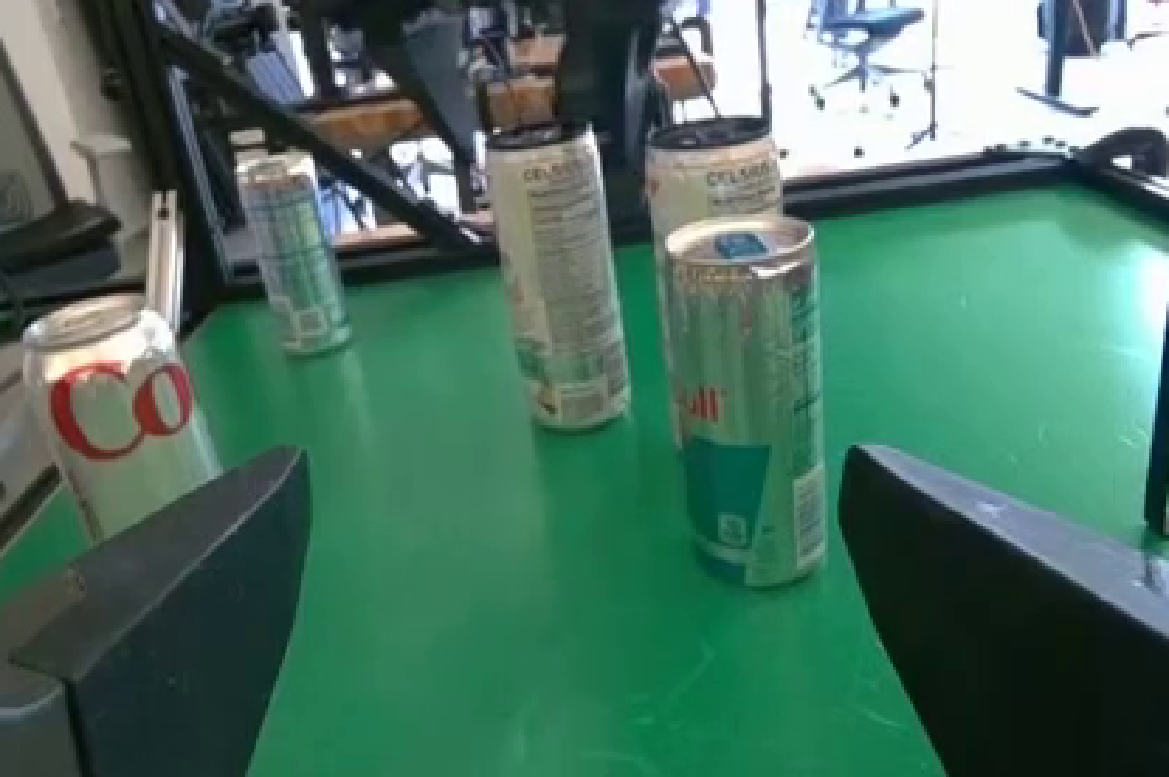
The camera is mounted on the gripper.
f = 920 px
<question>If x runs from the photo's left edge rightward, is the blue-tabbed can at (745, 339)'s x minus the silver Diet Coke can at (105, 373)'s x negative?</question>
<answer>No.</answer>
<question>If something is placed just left of the blue-tabbed can at (745, 339) in the picture, is it on the side of the blue-tabbed can at (745, 339) that faces the silver Diet Coke can at (105, 373)?</question>
<answer>Yes.</answer>
